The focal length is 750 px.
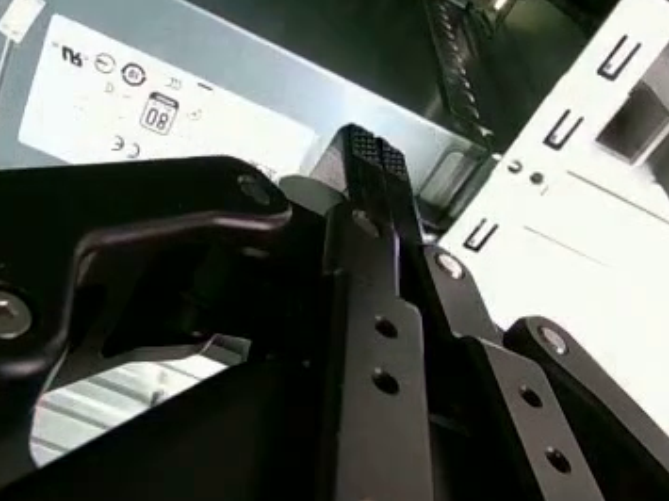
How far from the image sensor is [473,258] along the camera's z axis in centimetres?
21.6

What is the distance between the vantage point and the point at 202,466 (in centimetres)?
7.3

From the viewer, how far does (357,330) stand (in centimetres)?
9.1

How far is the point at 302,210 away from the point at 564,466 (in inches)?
2.26

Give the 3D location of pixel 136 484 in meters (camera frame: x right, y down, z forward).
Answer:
(-0.018, 0.021, 0.068)

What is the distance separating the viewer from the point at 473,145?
211mm

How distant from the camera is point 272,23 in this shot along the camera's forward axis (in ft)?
0.678

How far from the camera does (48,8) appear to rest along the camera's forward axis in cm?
19.1

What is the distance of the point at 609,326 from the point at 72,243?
424mm

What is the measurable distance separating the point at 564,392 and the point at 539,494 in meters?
0.035

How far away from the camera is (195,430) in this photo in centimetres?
7.7

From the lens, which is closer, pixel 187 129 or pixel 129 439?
pixel 129 439

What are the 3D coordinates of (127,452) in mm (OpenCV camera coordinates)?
(-20, 19, 71)

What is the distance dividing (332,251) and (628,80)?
0.112 m

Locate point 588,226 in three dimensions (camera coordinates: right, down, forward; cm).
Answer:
(14.1, -1.3, 41.6)

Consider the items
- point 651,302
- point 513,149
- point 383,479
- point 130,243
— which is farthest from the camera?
point 651,302

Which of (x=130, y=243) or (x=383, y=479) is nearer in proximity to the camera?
(x=383, y=479)

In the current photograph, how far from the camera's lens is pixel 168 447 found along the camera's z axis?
74mm

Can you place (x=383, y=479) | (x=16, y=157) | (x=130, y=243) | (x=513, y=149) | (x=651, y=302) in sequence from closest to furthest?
(x=383, y=479)
(x=130, y=243)
(x=513, y=149)
(x=16, y=157)
(x=651, y=302)

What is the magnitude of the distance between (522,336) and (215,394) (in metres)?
0.055

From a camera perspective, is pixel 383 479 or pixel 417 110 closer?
pixel 383 479

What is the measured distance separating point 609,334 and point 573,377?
37.5 centimetres

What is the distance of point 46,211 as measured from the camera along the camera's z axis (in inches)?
3.43
